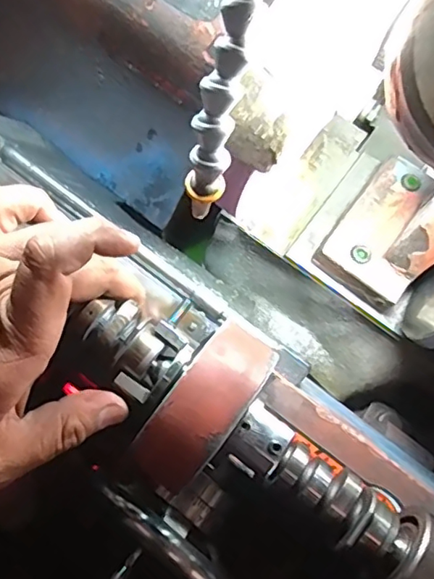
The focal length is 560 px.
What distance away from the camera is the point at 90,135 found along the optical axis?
44.2 cm

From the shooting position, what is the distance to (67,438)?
25.0 centimetres

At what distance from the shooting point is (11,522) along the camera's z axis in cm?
78.9

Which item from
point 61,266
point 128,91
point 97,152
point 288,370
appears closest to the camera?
point 61,266

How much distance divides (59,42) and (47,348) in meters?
0.27

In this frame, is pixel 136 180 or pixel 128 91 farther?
pixel 136 180

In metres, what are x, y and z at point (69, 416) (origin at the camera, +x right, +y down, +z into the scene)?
(-0.067, 0.057, 0.250)

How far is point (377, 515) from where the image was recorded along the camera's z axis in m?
0.26

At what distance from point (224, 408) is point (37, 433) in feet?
0.27

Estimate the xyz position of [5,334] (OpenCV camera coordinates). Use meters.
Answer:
(-0.088, 0.019, 0.226)

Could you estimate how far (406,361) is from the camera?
0.41 metres

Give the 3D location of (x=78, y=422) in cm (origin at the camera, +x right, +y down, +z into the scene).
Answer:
(-6.3, 6.1, 25.3)

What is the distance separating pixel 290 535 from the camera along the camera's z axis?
792 mm

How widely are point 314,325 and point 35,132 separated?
0.27 m

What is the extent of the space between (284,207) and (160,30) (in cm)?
15.8

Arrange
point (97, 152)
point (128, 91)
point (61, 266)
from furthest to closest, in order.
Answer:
point (97, 152) > point (128, 91) > point (61, 266)

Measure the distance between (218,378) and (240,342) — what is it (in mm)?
23

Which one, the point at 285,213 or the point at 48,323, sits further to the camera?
the point at 285,213

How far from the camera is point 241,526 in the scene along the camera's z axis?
80.5 centimetres

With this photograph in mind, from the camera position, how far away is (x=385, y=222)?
15.63 inches

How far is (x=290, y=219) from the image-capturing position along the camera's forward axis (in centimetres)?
41.9

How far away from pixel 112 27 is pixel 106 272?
184 mm

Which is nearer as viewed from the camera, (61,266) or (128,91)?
(61,266)
